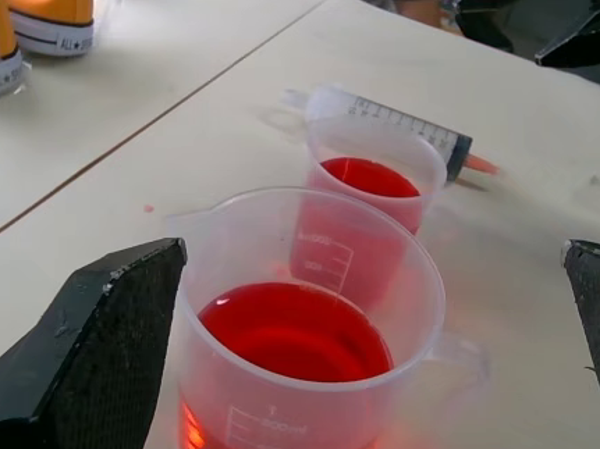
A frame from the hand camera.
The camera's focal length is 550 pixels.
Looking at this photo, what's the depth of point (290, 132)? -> 416 mm
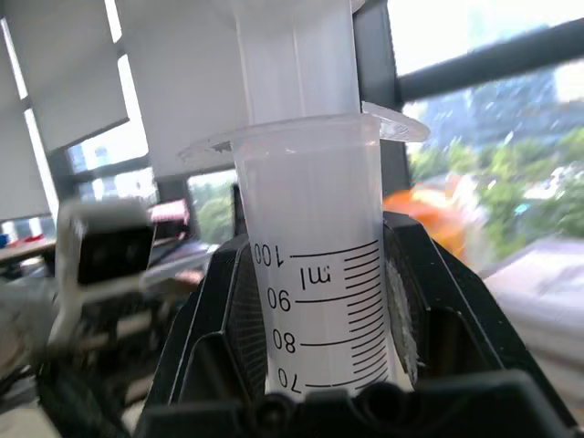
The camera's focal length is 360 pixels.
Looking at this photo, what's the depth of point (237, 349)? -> 64 mm
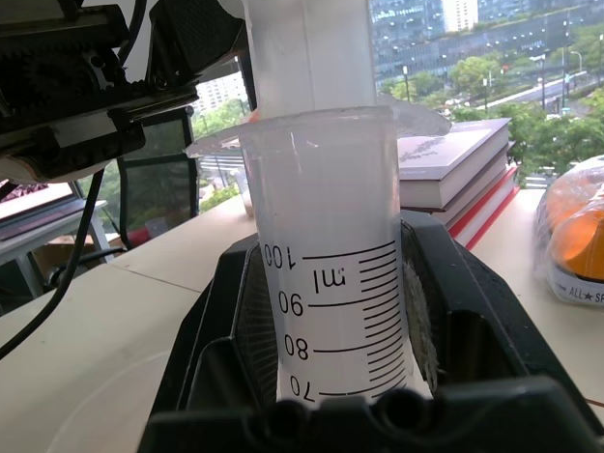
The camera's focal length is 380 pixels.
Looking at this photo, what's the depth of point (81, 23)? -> 127 mm
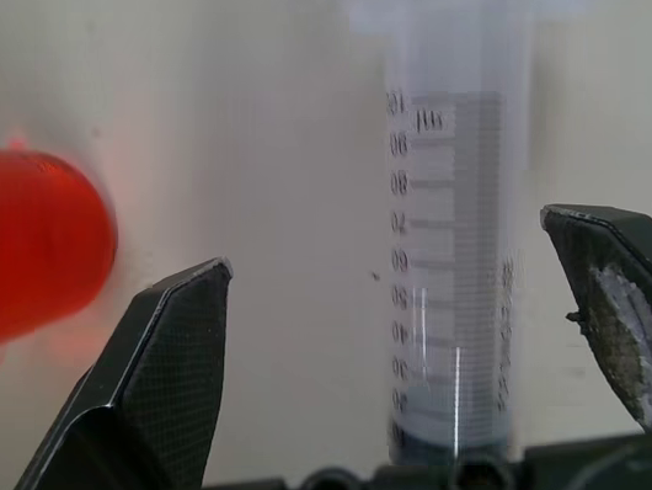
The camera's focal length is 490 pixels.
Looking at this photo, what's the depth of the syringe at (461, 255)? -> 92 mm
